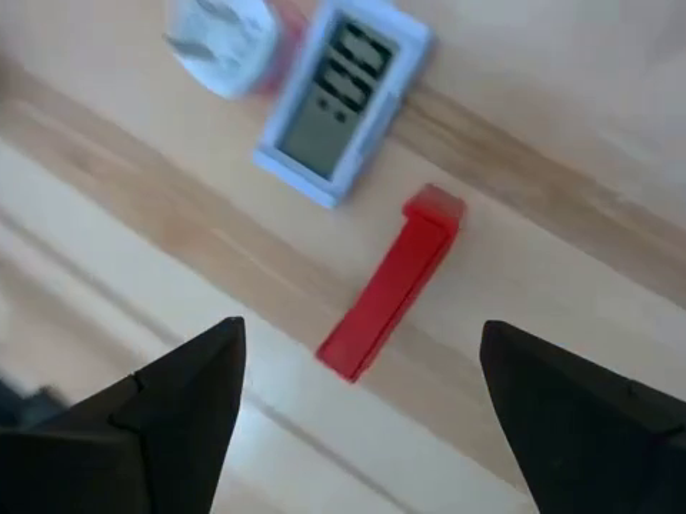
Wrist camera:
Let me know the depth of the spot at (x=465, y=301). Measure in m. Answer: Looks like 0.166 m.
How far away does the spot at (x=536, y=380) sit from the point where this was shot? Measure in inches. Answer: 3.4 in.
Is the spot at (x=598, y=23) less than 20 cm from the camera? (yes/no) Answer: Yes.
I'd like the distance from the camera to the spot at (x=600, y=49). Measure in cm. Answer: Around 13.3 cm.
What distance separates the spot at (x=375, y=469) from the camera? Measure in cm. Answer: About 20.0 cm from the camera.
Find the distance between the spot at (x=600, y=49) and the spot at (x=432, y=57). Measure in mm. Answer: ~47 mm
